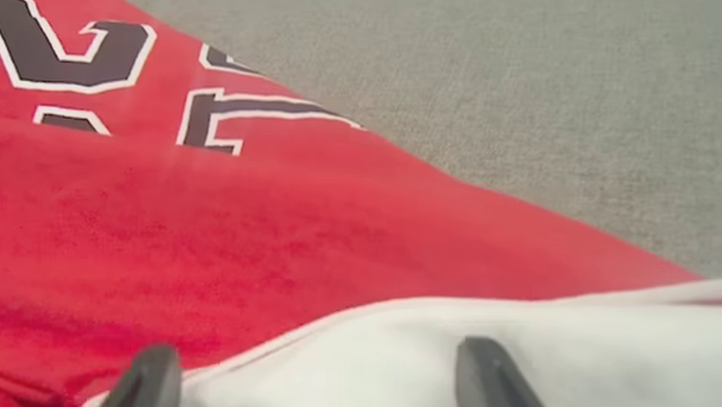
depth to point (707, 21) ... 0.222 meters
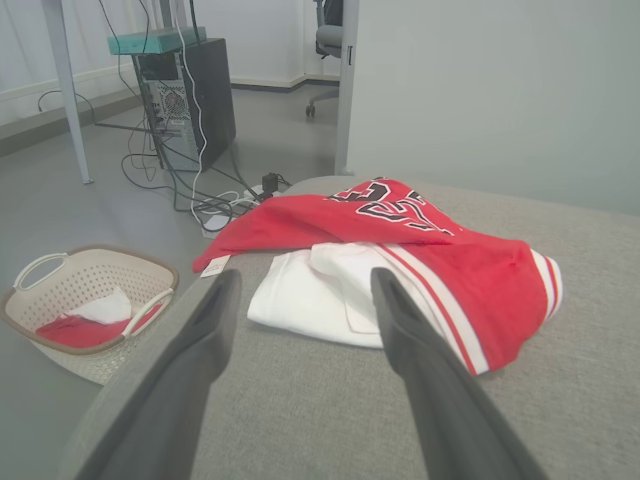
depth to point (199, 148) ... 1.321 meters
